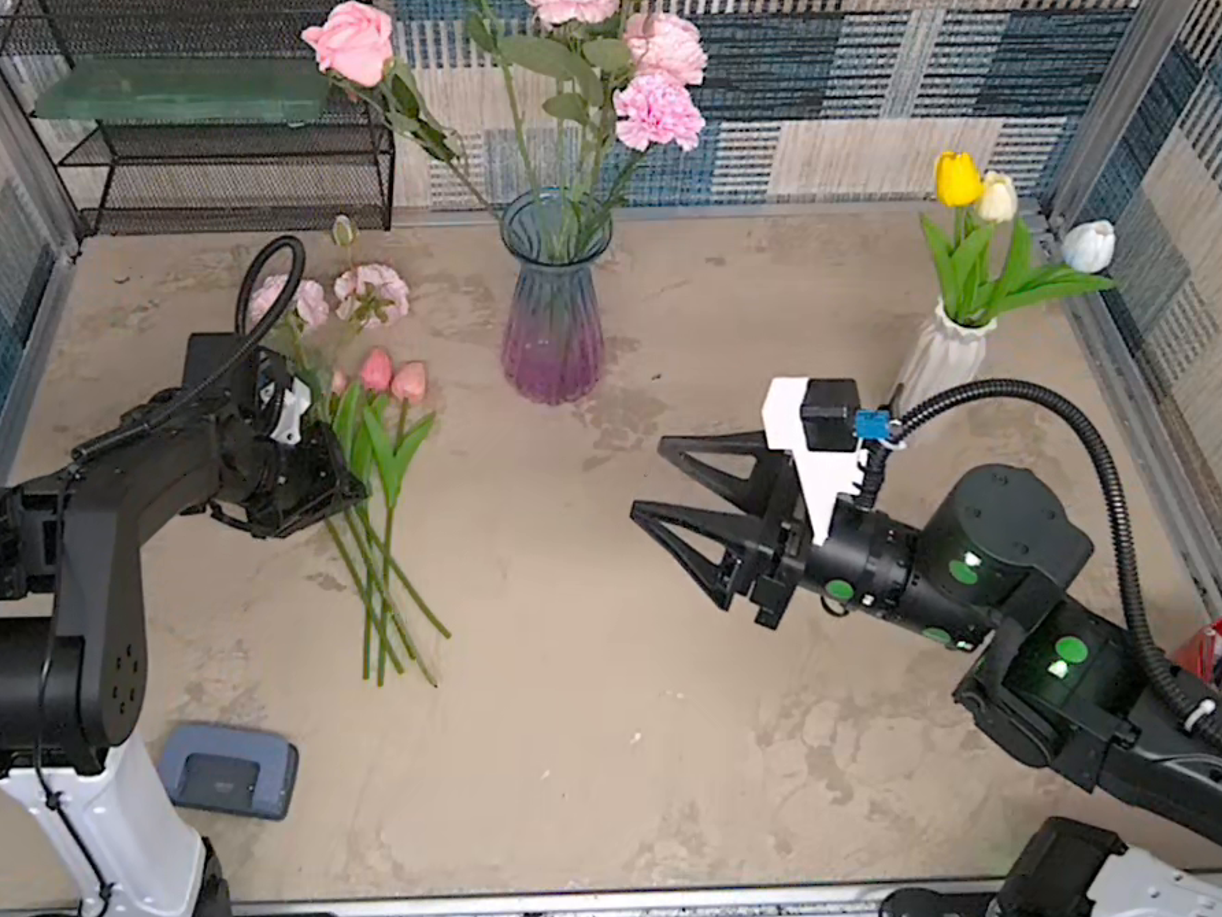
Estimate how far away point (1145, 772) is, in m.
0.512
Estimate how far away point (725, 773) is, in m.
0.839
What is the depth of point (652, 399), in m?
1.069
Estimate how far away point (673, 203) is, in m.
1.271
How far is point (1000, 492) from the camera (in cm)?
53.1
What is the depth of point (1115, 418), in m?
1.067
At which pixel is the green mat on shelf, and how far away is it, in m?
(115, 88), 0.995 m
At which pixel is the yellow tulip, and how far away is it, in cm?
(958, 182), 83.3 cm
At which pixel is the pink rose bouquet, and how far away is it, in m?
(565, 71), 0.872 m
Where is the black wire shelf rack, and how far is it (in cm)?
(176, 67), 108.9 cm
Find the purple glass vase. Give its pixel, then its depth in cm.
(555, 237), 95.5 cm
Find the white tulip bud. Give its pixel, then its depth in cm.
(1091, 244), 78.3 cm
